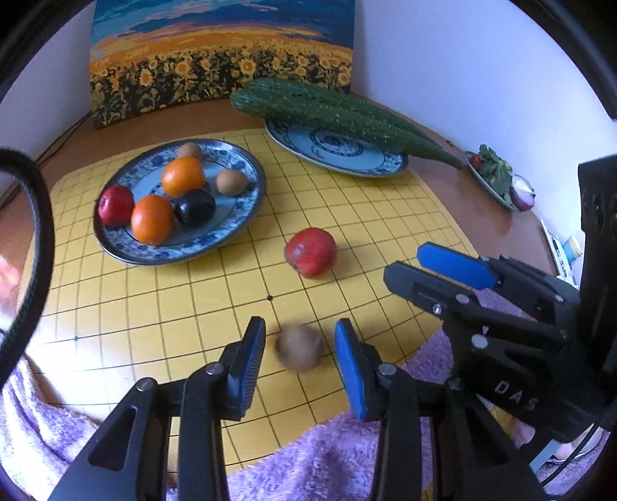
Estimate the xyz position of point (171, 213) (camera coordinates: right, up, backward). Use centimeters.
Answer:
(-8.4, 3.3, -13.8)

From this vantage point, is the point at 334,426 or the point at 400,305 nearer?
the point at 334,426

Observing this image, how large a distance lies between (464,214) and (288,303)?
10.29 inches

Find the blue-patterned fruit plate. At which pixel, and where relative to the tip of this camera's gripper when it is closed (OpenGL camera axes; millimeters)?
[252,169], offset (-39, 115, -58)

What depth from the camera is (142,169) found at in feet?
0.584

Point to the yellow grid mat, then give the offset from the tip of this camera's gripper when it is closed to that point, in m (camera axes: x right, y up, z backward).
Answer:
[154,308], offset (-0.089, 0.007, 0.005)

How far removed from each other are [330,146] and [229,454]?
29.3 centimetres

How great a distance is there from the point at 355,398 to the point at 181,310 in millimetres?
109

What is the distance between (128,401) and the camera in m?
0.053

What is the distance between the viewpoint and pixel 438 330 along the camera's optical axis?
0.486ft

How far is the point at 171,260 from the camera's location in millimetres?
130

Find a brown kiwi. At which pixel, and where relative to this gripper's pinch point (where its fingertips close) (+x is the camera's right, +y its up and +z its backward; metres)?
(300, 351), offset (0.001, -0.011, 0.015)

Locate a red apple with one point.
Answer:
(310,252)

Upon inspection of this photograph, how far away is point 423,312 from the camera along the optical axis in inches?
6.25

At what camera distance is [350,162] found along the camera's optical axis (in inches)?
9.32

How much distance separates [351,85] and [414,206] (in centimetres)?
41.9

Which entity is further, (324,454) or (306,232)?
(306,232)

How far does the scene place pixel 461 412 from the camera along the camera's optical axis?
4.9 cm

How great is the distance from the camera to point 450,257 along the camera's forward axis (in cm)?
13.1

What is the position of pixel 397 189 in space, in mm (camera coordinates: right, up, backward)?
(108, 81, -236)

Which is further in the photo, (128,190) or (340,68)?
(340,68)
